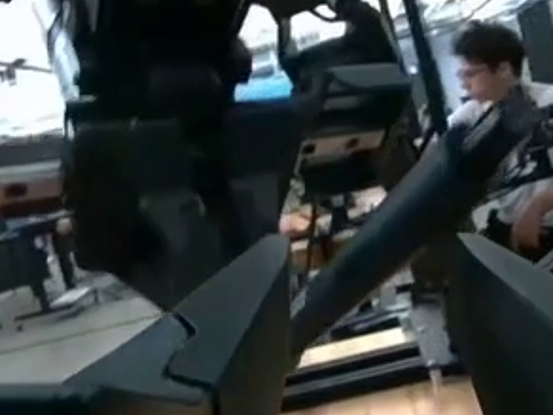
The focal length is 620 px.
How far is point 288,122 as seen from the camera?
0.653 feet

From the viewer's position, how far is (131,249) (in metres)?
0.21

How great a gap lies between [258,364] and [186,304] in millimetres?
12

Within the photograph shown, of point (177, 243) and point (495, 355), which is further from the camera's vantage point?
point (177, 243)

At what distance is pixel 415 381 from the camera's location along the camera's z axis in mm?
678

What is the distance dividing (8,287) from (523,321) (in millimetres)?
6332

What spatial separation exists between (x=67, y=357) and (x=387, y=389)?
4141mm

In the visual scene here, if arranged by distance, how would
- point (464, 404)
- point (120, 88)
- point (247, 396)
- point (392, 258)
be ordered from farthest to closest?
1. point (464, 404)
2. point (120, 88)
3. point (392, 258)
4. point (247, 396)

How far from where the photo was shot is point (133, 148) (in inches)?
8.17

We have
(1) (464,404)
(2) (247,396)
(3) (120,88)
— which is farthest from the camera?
(1) (464,404)

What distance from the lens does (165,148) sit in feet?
0.69

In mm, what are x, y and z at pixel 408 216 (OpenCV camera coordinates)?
(39, 3, 181)

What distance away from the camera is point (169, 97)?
0.688ft

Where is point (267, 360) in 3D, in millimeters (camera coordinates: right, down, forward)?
(-1, 20, 83)

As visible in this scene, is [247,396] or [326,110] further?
[326,110]

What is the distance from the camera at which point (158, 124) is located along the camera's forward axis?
210 mm

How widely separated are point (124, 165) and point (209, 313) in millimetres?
141

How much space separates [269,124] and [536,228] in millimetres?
1762

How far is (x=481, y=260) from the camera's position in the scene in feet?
0.30

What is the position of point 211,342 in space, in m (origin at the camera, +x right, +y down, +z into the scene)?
(-0.007, 0.014, 0.069)

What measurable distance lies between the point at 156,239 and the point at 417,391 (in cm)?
52.5

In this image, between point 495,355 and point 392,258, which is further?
point 392,258

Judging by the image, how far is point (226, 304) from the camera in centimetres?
7.8
